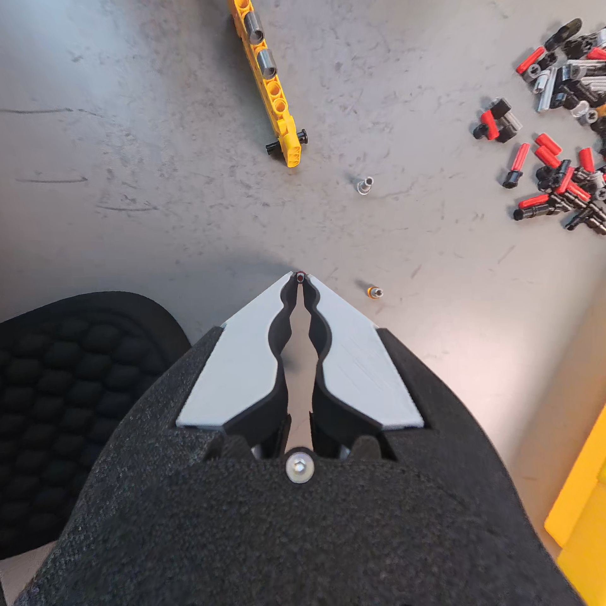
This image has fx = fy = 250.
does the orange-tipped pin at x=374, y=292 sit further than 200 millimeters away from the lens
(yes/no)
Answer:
No
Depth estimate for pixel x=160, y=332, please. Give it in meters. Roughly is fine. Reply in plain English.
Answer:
Along the camera's viewing axis, pixel x=160, y=332 is 0.14 meters out.
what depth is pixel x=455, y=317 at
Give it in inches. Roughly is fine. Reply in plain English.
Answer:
Pixel x=455, y=317 is at a depth of 6 inches.
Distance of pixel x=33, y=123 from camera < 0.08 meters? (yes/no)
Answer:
No
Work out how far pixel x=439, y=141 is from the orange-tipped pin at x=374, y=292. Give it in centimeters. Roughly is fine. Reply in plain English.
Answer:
The segment joining pixel x=439, y=141 and the orange-tipped pin at x=374, y=292 has a length of 10 centimeters.
